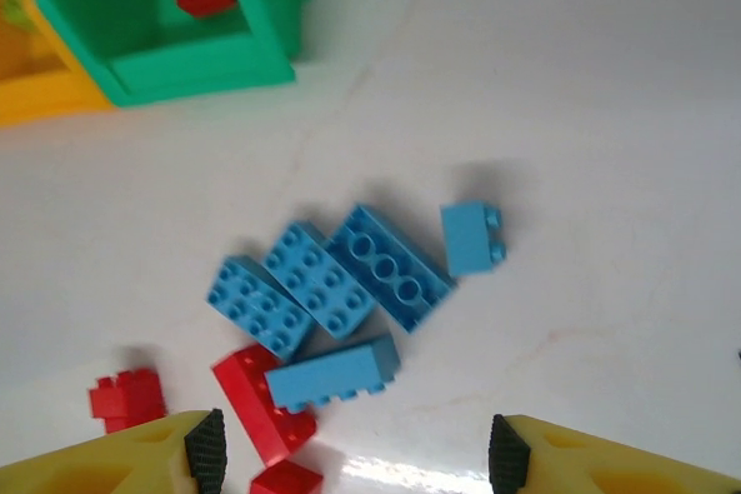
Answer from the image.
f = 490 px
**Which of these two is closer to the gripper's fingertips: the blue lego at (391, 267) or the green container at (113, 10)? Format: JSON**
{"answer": "blue lego"}

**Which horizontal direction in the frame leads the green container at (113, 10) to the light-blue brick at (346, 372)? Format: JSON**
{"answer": "right"}

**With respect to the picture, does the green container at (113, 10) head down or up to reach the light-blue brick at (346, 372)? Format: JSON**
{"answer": "down"}

